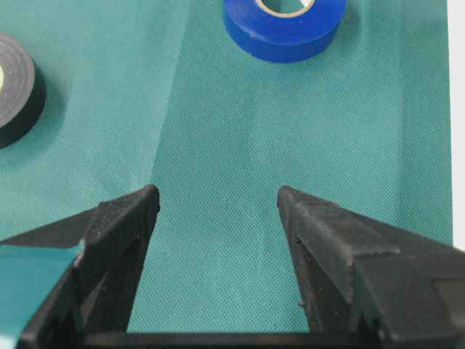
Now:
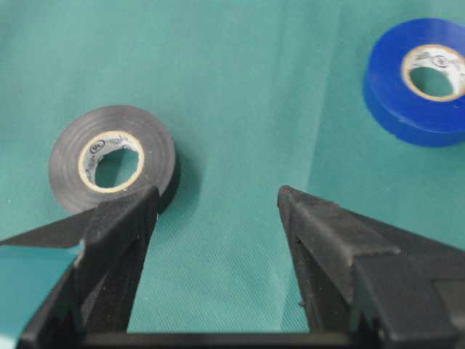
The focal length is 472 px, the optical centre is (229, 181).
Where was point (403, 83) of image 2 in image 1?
[254, 2]
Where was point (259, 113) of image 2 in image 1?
[124, 38]
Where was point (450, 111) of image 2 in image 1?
[295, 25]
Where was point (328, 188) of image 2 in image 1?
[188, 103]
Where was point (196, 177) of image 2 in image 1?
[61, 99]
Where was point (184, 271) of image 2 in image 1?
[48, 185]
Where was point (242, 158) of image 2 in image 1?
[107, 79]
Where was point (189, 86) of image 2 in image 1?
[56, 16]
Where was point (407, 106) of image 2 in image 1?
[257, 21]
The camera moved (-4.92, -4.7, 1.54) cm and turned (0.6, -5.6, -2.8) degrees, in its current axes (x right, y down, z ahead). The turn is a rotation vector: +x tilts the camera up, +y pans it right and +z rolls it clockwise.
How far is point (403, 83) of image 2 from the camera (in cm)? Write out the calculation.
Same point in image 1: (254, 2)
Lens distortion: small
Corrected for the turn = (254, 2) rotated by (-0.6, 5.6, 2.8) degrees = (309, 8)
Disparity in x = 309 - 403 = -94 px
Pixels from centre = 309 - 229 = 80 px
Depth = (focal length × move right - pixels from centre × move ahead) / disparity = (472 × (-4.92) - 80 × 1.54) / (-94) = (-2322.24 - 123.2) / (-94) = -2445.44 / (-94) = 26.0 cm
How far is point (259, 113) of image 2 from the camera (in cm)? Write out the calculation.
Same point in image 1: (124, 38)
Lens distortion: small
Corrected for the turn = (124, 38) rotated by (-0.6, 5.6, 2.8) degrees = (179, 42)
Disparity in x = 179 - 259 = -80 px
Pixels from centre = 179 - 229 = -50 px
Depth = (focal length × move right - pixels from centre × move ahead) / disparity = (472 × (-4.92) - (-50) × 1.54) / (-80) = (-2322.24 - (-77)) / (-80) = -2245.24 / (-80) = 28.1 cm
